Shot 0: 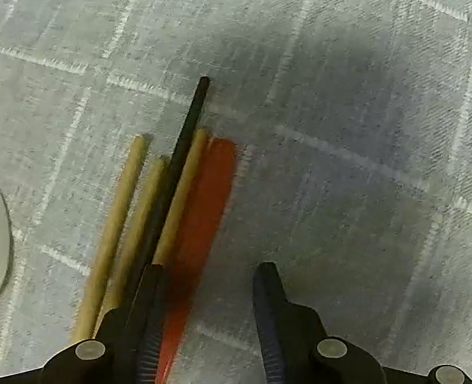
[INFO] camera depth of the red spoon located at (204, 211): 13cm
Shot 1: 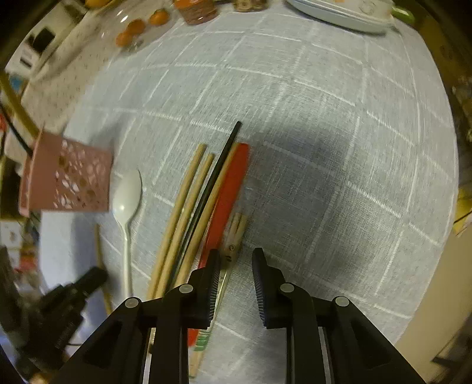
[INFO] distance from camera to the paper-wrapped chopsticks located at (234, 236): 13cm
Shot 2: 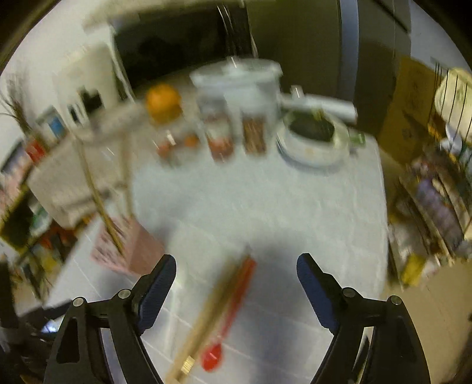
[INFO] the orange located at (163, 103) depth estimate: 31cm
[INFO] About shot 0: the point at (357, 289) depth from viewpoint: 13cm
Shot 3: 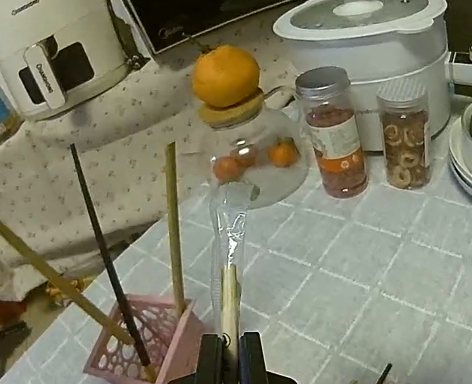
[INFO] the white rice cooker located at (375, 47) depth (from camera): 39cm
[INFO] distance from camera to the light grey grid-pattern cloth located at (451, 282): 32cm
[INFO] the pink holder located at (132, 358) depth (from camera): 31cm
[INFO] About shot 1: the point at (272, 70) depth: 13cm
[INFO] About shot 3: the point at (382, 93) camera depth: 39cm
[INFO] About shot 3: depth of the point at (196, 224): 52cm
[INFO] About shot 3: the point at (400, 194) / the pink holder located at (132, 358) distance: 34cm
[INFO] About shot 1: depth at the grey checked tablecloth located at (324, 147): 12cm
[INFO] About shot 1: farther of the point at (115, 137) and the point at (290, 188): the point at (115, 137)
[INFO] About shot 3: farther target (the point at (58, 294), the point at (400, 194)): the point at (58, 294)
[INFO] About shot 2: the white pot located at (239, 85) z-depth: 32cm
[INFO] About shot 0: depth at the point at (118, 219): 14cm
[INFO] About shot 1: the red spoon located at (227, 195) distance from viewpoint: 13cm
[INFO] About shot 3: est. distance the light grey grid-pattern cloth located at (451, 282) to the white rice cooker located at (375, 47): 26cm
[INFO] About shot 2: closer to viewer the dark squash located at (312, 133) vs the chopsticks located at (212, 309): the chopsticks
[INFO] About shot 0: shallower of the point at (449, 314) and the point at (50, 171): the point at (449, 314)
